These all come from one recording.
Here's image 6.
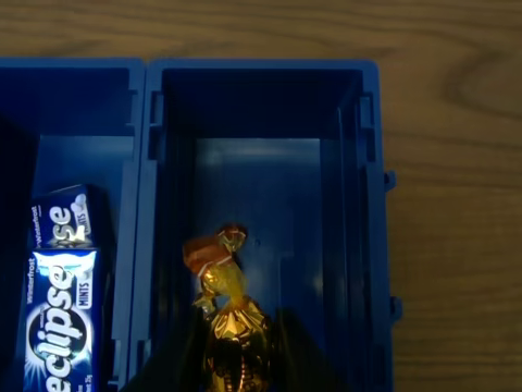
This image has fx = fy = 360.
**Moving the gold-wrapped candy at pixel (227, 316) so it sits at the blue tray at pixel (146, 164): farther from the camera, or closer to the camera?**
farther

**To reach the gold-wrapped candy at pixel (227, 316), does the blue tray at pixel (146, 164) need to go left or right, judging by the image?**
right

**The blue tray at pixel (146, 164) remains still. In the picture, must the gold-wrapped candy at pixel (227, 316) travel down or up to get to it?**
up

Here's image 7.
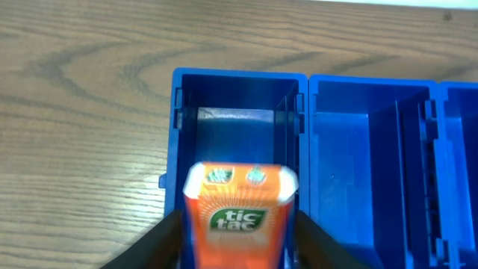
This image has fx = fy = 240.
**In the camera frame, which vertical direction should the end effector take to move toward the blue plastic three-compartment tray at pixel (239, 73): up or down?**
up

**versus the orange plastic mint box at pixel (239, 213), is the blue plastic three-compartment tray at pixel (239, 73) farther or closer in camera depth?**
farther

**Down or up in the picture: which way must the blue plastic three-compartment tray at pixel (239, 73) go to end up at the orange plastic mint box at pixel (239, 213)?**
down

